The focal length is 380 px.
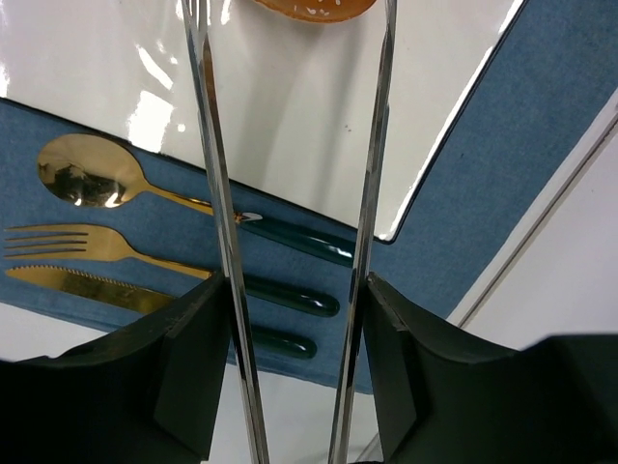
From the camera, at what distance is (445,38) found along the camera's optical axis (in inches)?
7.05

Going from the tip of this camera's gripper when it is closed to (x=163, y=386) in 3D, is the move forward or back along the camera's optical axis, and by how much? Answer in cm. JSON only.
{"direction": "back", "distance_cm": 6.9}

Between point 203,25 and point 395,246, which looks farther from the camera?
point 395,246

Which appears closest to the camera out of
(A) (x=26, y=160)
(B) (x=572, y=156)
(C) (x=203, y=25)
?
(C) (x=203, y=25)

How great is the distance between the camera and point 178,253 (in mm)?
226

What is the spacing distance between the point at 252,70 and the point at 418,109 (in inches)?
3.35

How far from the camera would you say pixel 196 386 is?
0.336 ft

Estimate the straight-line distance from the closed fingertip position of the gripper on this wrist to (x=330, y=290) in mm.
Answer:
108

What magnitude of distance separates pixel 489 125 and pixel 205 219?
168 mm

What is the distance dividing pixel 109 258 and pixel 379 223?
15.9cm

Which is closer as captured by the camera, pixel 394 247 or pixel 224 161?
pixel 224 161

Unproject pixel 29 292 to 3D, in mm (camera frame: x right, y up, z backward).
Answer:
(-171, -36, -226)

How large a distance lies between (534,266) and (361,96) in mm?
174

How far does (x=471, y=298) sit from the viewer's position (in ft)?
0.88

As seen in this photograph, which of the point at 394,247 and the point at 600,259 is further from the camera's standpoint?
the point at 600,259

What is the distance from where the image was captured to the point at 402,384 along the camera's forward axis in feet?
0.27

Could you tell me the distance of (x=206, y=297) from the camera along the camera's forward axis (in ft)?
0.37

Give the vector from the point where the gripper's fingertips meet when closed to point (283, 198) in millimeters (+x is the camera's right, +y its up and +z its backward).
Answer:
(-9, 37, -59)

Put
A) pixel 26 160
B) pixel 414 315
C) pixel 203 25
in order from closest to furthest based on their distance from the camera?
pixel 414 315
pixel 203 25
pixel 26 160

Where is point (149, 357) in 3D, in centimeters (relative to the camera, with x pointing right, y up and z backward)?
(-3.2, -2.5, -7.4)

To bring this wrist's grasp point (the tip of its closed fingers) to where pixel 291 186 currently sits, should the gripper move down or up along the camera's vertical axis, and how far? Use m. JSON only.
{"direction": "up", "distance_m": 0.044}

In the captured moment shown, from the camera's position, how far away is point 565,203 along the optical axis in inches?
9.39

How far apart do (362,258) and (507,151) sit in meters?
0.10

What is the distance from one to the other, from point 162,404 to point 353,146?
154 millimetres

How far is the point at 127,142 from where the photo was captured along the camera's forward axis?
187mm

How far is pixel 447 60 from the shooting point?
0.602 feet

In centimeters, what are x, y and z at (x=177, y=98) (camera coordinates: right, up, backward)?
(-6.4, 6.3, -17.7)
